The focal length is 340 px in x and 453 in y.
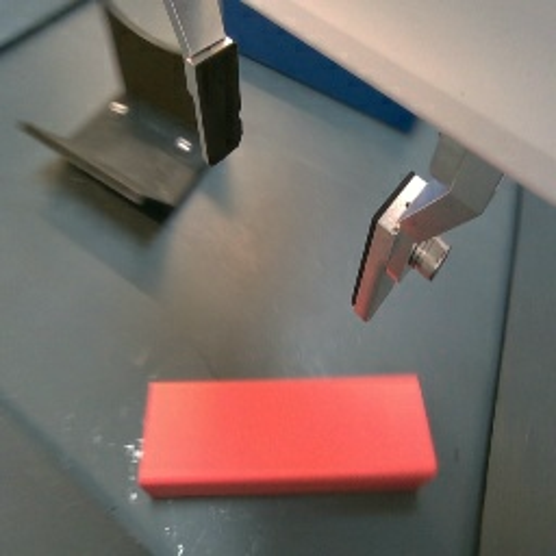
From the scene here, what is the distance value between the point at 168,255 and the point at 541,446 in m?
0.248

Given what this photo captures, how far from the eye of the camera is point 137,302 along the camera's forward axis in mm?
237

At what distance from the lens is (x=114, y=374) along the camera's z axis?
8.41 inches

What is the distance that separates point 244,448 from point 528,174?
150 mm

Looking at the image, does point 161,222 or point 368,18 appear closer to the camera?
point 368,18

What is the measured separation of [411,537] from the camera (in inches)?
7.10

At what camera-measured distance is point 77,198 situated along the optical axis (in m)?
0.278

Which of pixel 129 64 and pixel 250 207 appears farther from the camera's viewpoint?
pixel 129 64

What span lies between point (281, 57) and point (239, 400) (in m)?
0.292

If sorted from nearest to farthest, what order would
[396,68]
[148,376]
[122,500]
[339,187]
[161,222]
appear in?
[396,68] → [122,500] → [148,376] → [161,222] → [339,187]

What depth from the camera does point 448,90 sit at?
0.065 m

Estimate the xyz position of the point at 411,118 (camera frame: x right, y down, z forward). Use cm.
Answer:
(13.5, -11.6, 32.6)

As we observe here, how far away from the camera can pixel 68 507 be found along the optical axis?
16.4 cm

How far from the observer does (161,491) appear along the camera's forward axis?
174mm

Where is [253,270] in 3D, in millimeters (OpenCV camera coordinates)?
(-14, -4, 254)

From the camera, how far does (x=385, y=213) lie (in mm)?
114

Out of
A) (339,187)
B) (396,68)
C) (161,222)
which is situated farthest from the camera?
(339,187)

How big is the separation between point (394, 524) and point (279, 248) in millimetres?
156

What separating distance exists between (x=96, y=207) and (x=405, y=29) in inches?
10.58

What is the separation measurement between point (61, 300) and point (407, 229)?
23.0 centimetres

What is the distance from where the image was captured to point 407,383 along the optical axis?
0.630 feet

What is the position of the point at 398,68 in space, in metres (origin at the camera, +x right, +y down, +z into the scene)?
(0.026, -0.033, 0.070)
